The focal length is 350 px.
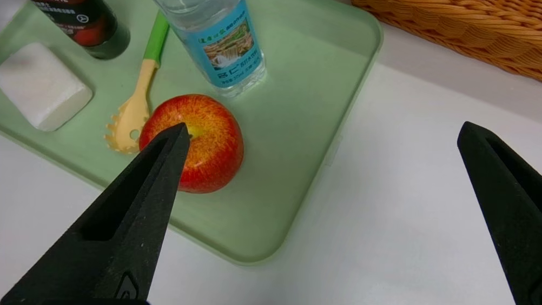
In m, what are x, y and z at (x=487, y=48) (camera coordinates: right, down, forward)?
(0.193, -0.093, 0.299)

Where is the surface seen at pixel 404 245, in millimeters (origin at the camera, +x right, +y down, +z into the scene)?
(110, 77, 282)

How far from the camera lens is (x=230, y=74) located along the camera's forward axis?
308mm

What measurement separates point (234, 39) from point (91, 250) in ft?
0.745

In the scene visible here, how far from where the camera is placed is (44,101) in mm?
340

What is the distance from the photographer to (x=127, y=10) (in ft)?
1.298

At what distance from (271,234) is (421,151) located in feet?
0.494

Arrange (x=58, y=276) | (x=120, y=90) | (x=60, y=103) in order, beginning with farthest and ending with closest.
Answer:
(x=120, y=90) > (x=60, y=103) > (x=58, y=276)

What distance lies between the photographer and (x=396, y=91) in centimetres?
32.5

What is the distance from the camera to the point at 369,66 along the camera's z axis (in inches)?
12.93

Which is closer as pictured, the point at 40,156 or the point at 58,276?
the point at 58,276

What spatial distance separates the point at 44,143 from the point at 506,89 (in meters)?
0.447

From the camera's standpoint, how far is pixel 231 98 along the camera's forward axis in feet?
1.131

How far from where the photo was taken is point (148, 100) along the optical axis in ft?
1.168

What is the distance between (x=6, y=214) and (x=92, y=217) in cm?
33.7

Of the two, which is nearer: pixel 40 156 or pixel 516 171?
pixel 516 171

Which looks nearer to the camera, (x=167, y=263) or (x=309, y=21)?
(x=167, y=263)

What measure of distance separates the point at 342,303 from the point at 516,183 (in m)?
0.223

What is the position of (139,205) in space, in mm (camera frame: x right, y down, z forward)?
(-31, 12, 84)

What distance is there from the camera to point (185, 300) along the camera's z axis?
0.967 ft

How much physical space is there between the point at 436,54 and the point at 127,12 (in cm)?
33.2

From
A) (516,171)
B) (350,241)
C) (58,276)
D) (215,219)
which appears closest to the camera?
(58,276)

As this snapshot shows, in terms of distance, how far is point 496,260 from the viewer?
0.881ft
